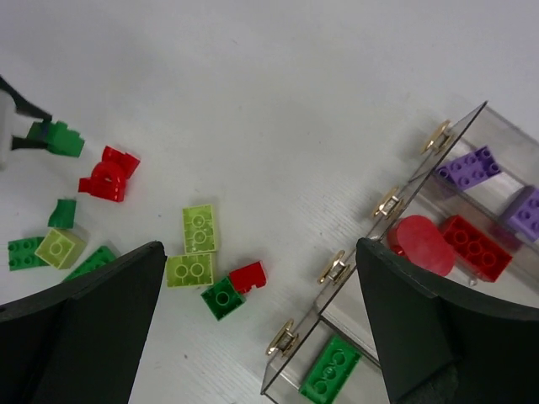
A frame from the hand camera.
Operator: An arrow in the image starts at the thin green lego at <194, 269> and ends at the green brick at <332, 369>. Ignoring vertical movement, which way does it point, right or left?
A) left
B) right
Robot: B
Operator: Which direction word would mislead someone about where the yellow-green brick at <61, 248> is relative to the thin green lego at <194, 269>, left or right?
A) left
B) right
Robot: B
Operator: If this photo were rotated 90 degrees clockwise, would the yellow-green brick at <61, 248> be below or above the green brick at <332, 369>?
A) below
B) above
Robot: B
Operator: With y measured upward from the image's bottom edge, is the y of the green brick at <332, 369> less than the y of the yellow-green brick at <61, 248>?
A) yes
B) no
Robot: A
